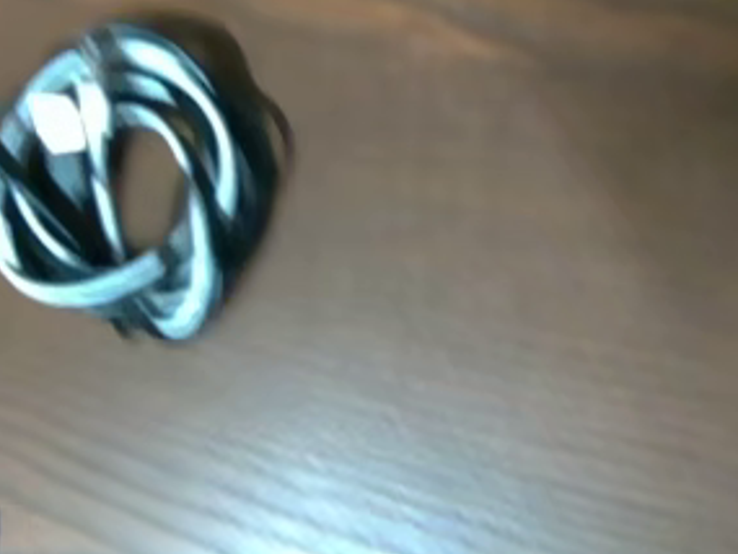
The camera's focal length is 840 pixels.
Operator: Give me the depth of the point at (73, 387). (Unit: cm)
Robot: Around 28.5 centimetres
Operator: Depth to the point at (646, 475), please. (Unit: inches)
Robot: Around 9.3 inches
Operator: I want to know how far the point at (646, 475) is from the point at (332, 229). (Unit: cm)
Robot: Around 11.6 centimetres
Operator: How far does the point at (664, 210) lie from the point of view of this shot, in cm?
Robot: Around 23.9 centimetres
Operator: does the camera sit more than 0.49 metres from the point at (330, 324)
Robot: Nope
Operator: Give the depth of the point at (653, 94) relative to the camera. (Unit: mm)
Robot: Around 242 millimetres
